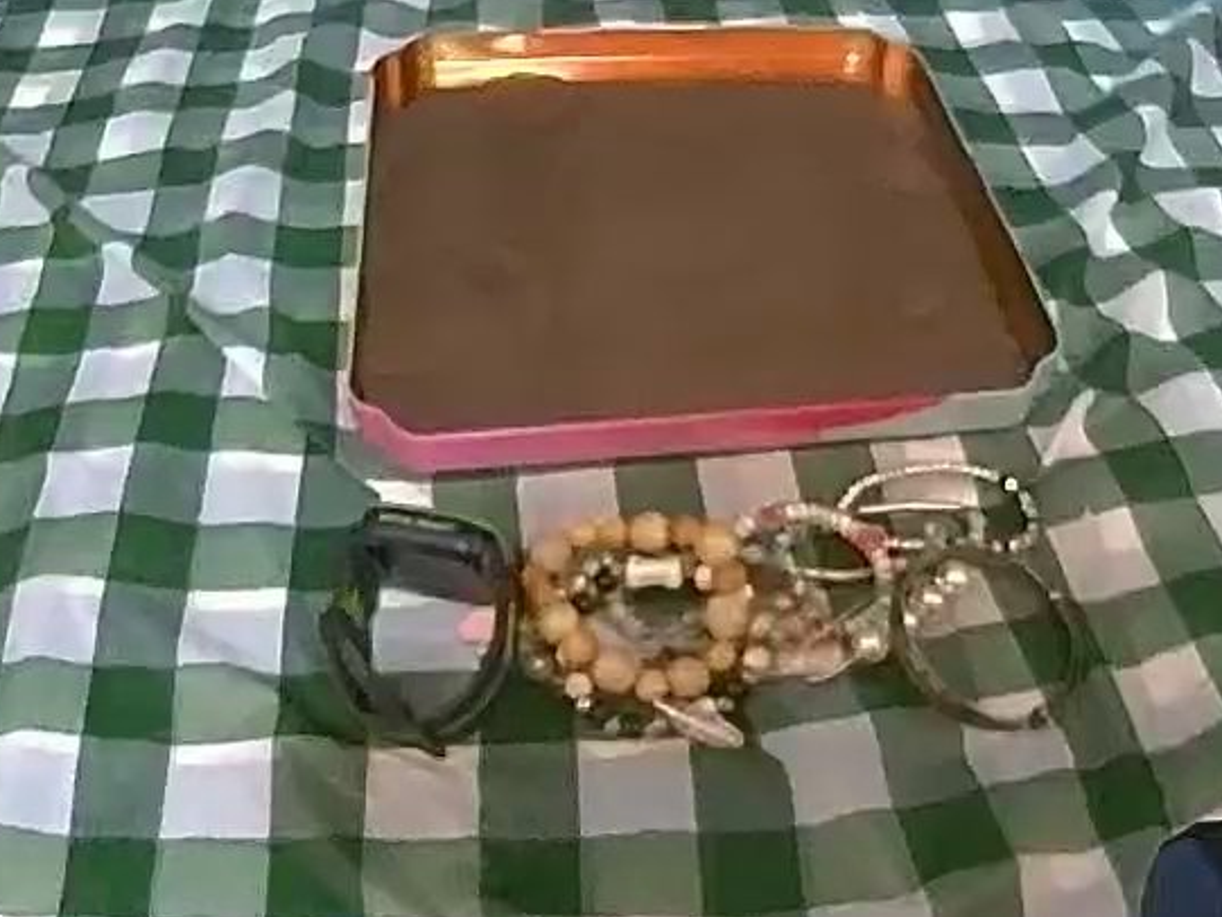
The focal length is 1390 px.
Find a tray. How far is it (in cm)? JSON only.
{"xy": [690, 430], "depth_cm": 45.3}
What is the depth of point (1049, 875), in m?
0.34
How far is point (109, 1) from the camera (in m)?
0.69
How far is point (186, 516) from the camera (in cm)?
44.3
